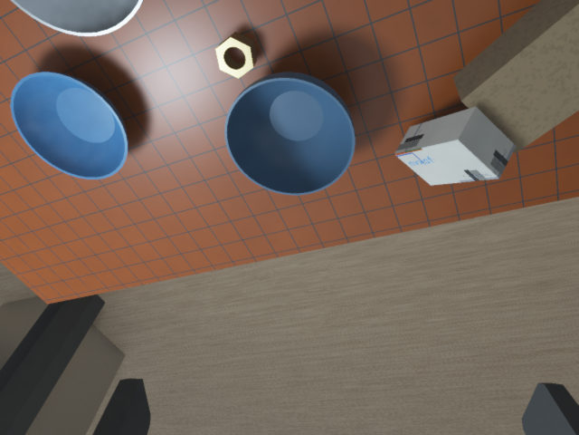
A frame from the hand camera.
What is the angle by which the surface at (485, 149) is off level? 49°
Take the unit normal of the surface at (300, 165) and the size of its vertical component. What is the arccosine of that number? 51°
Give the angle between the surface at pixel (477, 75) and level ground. 90°
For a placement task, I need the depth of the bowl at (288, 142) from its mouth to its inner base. 2.0 inches
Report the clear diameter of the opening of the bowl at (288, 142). 4.6 inches
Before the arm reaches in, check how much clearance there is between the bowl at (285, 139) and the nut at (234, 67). 0.6 inches
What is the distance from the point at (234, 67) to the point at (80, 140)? 8.5 inches
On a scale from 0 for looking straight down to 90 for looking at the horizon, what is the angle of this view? 41°
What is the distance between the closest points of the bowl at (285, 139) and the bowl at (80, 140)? 4.4 inches
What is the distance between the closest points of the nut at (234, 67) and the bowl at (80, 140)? 4.6 inches
